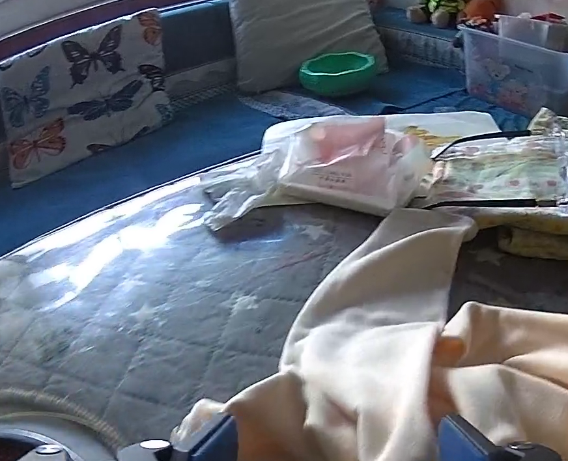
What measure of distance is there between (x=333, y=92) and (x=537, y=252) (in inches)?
50.91

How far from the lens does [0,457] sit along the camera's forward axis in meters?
0.250

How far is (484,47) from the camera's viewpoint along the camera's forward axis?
1.361m

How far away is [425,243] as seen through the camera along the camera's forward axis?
336 mm

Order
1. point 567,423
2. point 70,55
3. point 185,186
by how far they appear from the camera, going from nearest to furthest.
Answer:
1. point 567,423
2. point 185,186
3. point 70,55

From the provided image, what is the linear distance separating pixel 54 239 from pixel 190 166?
88.9 cm

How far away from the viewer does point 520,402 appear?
19.0 centimetres

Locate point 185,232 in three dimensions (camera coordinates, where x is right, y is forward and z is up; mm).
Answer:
(-87, 427, -1)

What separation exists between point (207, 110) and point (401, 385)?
63.02 inches

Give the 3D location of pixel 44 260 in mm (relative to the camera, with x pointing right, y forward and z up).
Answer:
(-229, 423, -21)

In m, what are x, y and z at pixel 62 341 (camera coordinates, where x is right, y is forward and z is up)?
(-0.168, 0.329, -0.076)

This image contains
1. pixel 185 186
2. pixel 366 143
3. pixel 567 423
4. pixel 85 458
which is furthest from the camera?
pixel 185 186

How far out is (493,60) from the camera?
53.28 inches

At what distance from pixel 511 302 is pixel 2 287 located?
1.426 ft

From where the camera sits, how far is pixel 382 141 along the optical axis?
1.253ft

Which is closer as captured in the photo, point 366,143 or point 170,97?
point 366,143

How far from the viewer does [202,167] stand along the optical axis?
1.304 metres

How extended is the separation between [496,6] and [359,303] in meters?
1.652

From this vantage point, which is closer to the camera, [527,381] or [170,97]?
[527,381]

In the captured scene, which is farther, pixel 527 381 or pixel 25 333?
pixel 25 333

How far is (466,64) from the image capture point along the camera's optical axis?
146.4 cm

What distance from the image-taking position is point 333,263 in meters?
0.365

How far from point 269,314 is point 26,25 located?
7.602 feet
